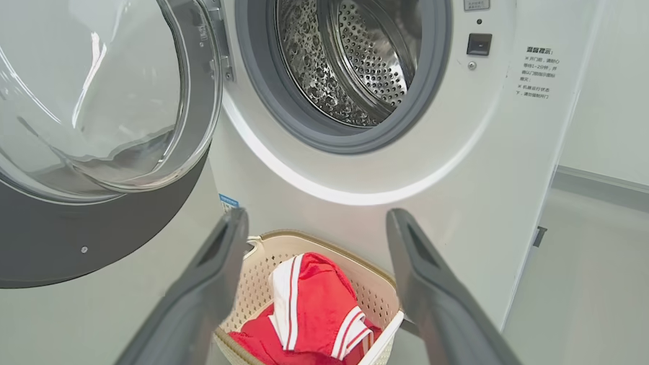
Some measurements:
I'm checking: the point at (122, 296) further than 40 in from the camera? no
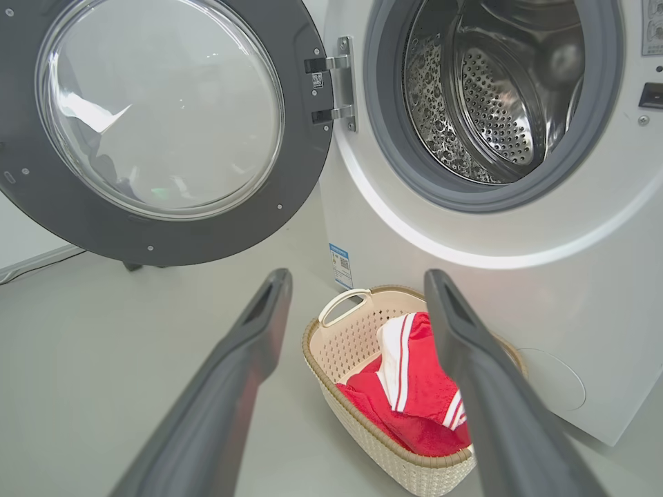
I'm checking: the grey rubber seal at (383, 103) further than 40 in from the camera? no
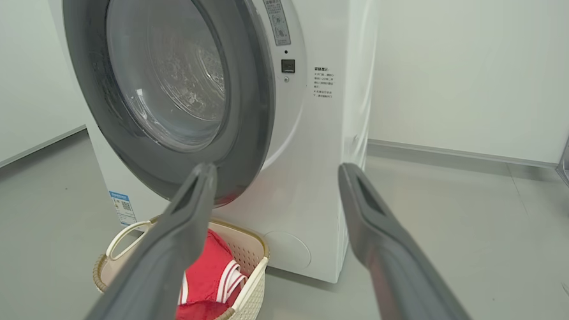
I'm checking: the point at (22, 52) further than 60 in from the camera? no
